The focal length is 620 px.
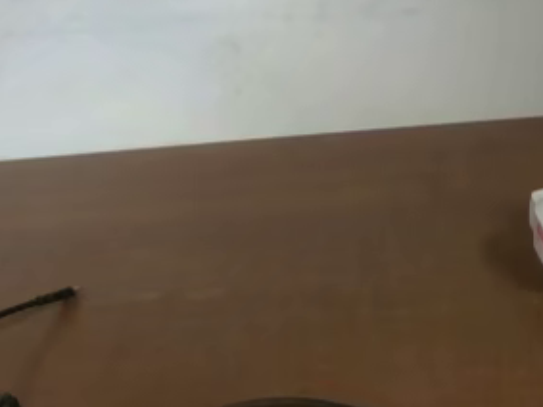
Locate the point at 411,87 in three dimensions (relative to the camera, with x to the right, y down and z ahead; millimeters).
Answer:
(136, -112, 592)

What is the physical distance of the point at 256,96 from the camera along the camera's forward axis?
612mm

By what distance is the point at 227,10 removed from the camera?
57.3 centimetres

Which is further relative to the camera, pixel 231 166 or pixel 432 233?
pixel 231 166

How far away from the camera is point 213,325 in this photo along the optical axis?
388 millimetres

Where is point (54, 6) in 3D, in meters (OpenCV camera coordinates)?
(-0.197, -0.180, 0.587)

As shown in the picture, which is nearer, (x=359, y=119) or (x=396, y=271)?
(x=396, y=271)

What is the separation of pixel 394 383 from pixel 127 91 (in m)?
0.41

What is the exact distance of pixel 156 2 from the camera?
0.58 metres

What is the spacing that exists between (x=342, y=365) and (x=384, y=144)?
292 millimetres

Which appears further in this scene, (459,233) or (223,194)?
(223,194)

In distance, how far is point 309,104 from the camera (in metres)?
0.61

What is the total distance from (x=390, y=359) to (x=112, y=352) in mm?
165

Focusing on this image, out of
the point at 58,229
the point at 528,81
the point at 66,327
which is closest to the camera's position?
the point at 66,327

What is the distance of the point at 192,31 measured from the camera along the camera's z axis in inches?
23.05

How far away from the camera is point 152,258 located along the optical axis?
1.526 feet

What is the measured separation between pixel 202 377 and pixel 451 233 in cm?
20.4

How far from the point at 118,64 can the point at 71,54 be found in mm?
44

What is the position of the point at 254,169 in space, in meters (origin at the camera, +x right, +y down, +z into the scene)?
(-0.014, -0.031, 0.575)

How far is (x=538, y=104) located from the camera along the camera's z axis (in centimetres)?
58.8

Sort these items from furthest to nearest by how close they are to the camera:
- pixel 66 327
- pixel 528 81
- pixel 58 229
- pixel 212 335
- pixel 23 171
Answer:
pixel 23 171, pixel 528 81, pixel 58 229, pixel 66 327, pixel 212 335

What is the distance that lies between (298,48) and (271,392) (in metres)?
0.35

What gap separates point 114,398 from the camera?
0.35m
